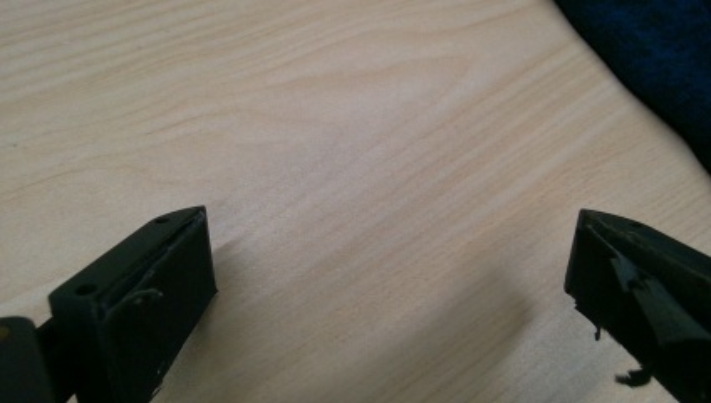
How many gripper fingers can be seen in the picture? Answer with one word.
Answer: Two
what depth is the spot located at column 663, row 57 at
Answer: 13.7 cm
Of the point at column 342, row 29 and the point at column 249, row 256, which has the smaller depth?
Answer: the point at column 249, row 256
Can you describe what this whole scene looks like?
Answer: The camera looks down at a pale surface with a wood-grain pattern, and most of it is bare. Black gripper fingers come in from the lower left and lower right, with soft shadows on the surface near them. A dark blue, fabric-like item is partly visible in the top right corner.
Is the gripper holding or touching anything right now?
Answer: No, the gripper is open and there is nothing between its fingers.
